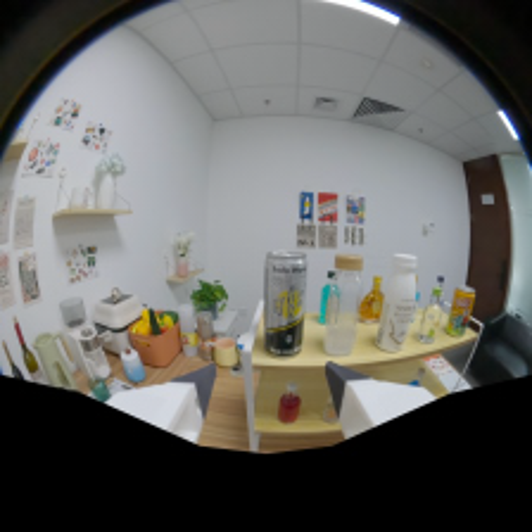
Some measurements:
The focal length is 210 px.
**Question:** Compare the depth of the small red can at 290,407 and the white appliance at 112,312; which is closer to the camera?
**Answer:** the small red can

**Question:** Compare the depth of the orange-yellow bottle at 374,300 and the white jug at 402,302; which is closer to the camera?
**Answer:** the white jug

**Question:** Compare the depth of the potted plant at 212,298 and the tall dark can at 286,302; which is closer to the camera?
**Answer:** the tall dark can

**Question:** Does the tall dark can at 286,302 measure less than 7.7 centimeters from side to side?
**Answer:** yes

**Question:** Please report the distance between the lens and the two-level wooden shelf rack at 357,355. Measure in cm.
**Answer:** 26.6 centimeters

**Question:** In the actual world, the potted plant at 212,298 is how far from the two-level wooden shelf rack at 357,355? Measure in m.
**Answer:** 1.278 meters

